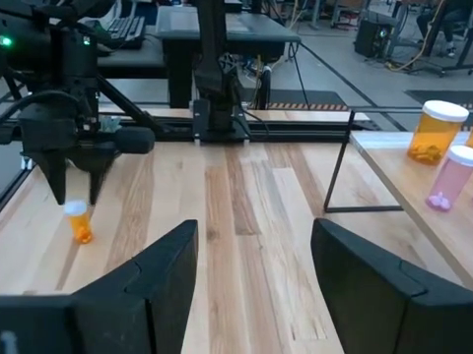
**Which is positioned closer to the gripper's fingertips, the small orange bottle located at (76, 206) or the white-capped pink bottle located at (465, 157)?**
The white-capped pink bottle

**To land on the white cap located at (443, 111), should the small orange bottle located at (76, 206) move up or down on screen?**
Up

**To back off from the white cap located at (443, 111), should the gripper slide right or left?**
Left

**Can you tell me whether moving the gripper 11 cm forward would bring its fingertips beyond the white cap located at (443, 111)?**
Nope

